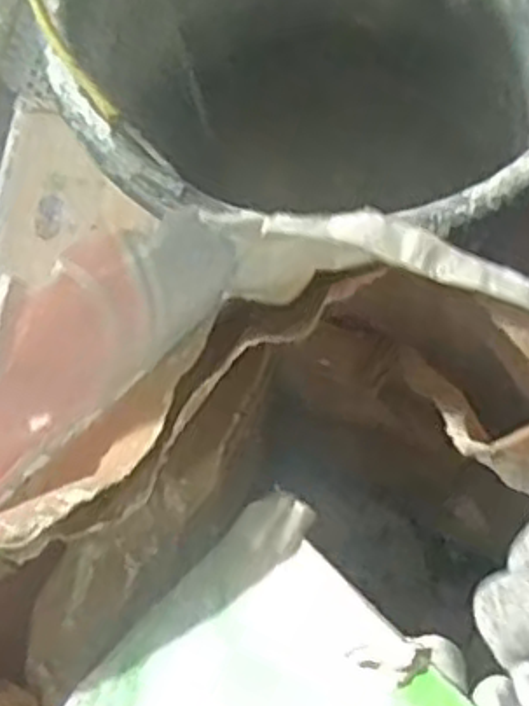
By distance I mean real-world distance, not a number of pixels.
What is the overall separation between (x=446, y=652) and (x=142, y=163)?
232 millimetres

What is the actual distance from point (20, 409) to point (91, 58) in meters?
0.20

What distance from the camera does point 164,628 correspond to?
1.187 feet

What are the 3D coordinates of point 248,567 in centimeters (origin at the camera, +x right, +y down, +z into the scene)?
(-0.5, 7.9, 36.1)

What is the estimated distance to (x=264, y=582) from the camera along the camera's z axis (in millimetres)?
353

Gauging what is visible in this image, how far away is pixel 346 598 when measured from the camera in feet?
1.09

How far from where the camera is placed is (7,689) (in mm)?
374

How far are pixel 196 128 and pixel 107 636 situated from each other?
34.3 centimetres

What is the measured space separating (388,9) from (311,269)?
318 millimetres

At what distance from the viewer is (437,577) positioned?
0.53m

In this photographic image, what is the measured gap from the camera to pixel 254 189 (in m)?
0.66

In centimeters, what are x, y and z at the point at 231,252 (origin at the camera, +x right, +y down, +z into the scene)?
(-1.1, -3.6, 35.1)

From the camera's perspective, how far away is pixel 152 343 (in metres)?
0.36

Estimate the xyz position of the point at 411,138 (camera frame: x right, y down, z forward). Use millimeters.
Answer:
(100, -145, 659)

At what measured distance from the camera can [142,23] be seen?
0.55 meters

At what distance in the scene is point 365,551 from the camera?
21.02 inches
